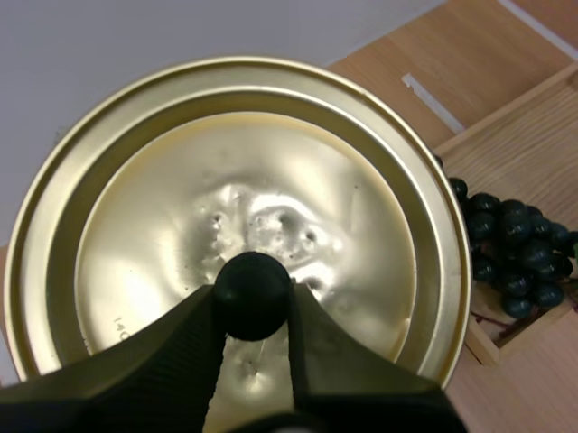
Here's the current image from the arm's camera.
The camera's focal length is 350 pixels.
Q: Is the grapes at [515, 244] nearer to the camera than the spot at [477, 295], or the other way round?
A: The grapes at [515, 244].
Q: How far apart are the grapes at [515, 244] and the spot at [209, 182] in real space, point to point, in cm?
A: 21.2 centimeters.
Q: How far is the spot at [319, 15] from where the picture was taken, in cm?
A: 38.8 centimeters.
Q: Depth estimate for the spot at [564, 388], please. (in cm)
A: 26.1 centimeters.
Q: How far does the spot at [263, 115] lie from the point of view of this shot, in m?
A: 0.171 meters.
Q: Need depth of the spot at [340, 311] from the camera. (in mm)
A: 165 millimeters.
